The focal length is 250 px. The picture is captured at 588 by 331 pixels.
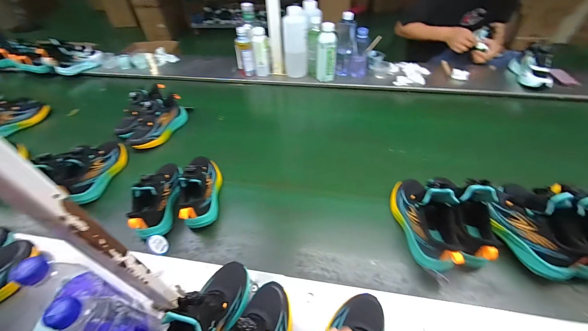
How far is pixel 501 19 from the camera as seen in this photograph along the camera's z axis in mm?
1125

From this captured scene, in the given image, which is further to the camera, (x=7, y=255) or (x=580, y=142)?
(x=580, y=142)

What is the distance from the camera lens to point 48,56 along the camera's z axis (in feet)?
3.452

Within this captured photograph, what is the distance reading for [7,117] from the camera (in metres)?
0.838

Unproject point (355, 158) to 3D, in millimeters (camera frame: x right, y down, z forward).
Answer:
(276, -30, 1104)

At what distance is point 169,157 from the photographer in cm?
85.4

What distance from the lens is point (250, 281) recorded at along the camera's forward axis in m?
0.480

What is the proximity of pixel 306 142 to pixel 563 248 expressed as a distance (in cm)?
86.0

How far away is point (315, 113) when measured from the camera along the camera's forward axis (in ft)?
3.667

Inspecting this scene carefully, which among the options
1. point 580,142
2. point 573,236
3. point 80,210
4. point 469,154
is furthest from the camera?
point 580,142

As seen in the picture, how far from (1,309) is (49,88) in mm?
1159

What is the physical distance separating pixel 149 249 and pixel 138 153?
1.245 ft

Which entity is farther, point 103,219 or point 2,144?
point 103,219

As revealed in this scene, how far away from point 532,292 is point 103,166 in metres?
1.021

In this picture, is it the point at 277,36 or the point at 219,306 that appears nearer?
the point at 219,306

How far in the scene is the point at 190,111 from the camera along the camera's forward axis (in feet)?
3.000

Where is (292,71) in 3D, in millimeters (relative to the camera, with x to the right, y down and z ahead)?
(-8, -397, 1043)

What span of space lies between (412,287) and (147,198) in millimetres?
609

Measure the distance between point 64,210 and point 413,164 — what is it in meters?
1.015

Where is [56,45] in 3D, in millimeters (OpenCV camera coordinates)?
(-1019, -516, 1067)

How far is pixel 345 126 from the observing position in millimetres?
1098

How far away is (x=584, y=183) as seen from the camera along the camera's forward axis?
3.376ft

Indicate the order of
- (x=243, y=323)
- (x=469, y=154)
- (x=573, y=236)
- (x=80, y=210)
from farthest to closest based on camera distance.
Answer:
(x=469, y=154)
(x=573, y=236)
(x=243, y=323)
(x=80, y=210)
